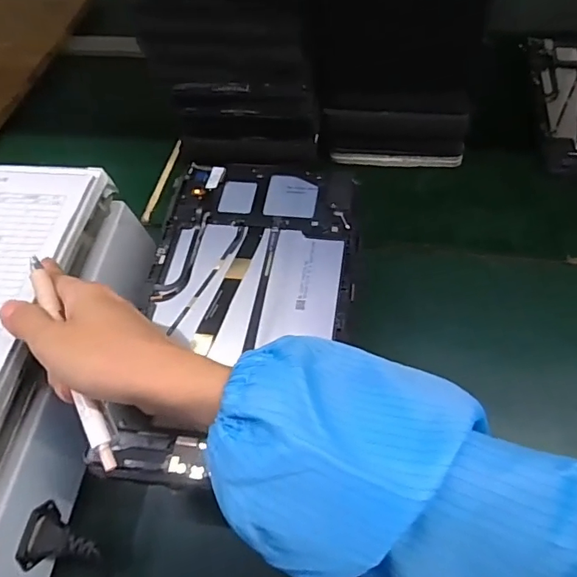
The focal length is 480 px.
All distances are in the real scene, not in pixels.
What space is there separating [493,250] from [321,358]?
30.2 cm

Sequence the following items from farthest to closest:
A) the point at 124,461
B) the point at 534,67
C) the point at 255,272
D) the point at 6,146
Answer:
the point at 6,146 > the point at 534,67 > the point at 255,272 > the point at 124,461

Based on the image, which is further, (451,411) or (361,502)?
(451,411)

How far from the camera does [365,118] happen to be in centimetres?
50.1

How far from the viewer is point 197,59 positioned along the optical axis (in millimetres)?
445

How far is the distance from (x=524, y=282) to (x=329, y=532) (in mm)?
340

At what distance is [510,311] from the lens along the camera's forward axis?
45.0 centimetres

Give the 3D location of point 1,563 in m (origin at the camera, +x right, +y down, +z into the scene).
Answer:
(-0.186, 0.179, 0.355)

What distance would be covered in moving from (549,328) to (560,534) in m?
0.275

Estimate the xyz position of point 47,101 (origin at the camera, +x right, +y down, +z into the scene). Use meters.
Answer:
(-0.336, -0.268, 0.695)

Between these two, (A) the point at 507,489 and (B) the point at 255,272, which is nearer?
(A) the point at 507,489

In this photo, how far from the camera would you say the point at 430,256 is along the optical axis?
49.1 cm

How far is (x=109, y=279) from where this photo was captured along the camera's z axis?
434 millimetres

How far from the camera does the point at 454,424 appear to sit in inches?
9.14

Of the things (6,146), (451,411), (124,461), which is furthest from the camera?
(6,146)

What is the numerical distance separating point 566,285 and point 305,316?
282mm

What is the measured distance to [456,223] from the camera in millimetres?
497

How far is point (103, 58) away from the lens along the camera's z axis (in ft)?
2.253

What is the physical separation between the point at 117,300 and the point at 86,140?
517mm

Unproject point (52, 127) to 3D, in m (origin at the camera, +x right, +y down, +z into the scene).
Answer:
(-0.331, -0.234, 0.703)

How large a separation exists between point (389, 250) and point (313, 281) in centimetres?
17.7

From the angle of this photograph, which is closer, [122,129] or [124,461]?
[124,461]

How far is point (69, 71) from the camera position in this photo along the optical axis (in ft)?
2.259
